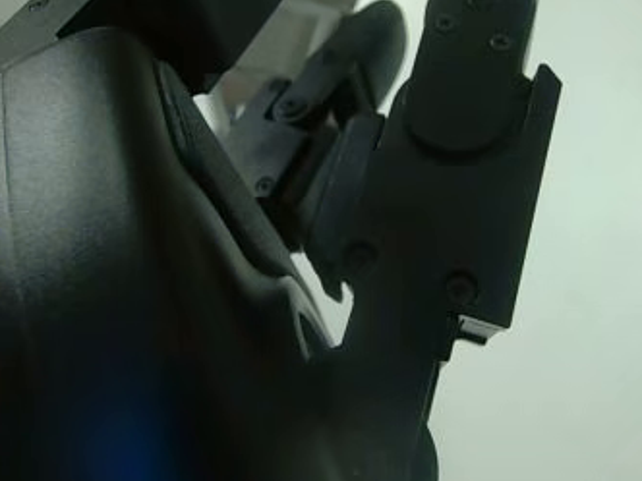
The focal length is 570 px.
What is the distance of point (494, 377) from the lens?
338mm

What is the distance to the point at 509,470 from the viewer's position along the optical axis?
1.076ft

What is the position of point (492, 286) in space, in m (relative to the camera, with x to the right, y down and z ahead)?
(0.023, 0.006, 0.076)

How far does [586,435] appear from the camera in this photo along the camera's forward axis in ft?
0.925

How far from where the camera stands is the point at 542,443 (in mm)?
307

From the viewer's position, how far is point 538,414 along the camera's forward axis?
0.309 metres

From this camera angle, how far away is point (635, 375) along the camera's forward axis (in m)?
0.259

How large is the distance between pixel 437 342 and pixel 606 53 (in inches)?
9.87

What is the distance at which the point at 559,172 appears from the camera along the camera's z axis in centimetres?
29.3

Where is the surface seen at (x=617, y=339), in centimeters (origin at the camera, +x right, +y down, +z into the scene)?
(13.7, 4.5, 26.6)

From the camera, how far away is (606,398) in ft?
0.893

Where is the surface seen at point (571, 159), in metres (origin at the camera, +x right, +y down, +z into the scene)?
(0.128, -0.041, 0.287)

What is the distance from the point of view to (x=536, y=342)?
0.309 m

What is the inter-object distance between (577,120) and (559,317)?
10.1 centimetres
